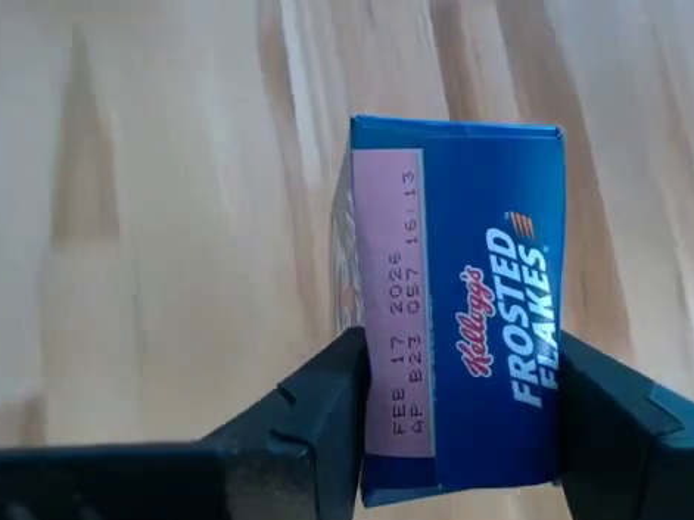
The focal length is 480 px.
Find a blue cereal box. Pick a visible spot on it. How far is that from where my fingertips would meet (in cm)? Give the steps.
Where the fingertips would meet: pixel (458, 345), depth ≈ 10.9 cm
Blue cereal box: pixel (450, 201), depth ≈ 8.7 cm
Ahead = object depth - fingertip depth = 8.7 - 10.9 = -2.2 cm
Right of the fingertips ≈ -0.4 cm
Down from the fingertips ≈ -3.0 cm
Distance = √(ahead² + right² + down²) = √((-2.2)² + (-0.4)² + (-3.0)²) = 3.7 cm
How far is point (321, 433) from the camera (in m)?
0.06
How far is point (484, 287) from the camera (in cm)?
8.6
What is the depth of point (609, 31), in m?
0.31
